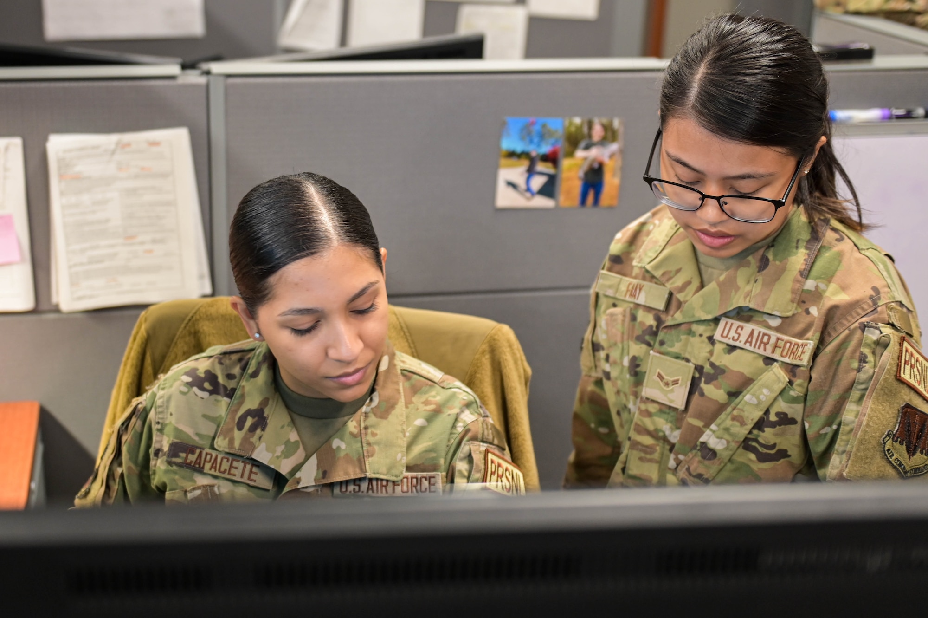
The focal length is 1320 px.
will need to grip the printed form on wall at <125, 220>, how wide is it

0.21 m

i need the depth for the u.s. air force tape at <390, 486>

1.52 m

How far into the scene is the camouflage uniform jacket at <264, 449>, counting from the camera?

1.52 m

